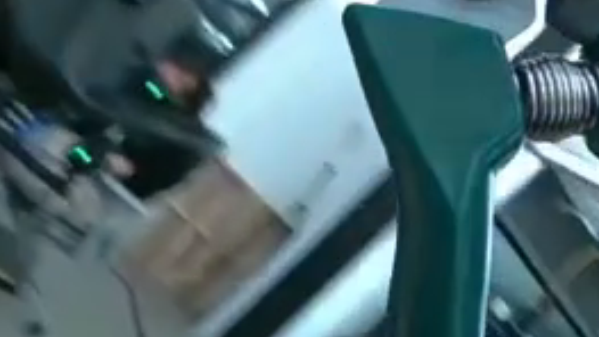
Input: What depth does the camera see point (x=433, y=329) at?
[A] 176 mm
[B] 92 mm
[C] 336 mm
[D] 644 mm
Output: [B] 92 mm
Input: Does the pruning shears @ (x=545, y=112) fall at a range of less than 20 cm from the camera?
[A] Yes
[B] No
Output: [A] Yes
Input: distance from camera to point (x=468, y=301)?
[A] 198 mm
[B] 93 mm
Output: [B] 93 mm
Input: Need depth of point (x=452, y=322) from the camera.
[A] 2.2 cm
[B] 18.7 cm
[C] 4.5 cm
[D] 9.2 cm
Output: [D] 9.2 cm
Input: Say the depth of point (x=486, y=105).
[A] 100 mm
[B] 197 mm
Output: [A] 100 mm
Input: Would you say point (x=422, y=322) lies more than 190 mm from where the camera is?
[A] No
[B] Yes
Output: [A] No
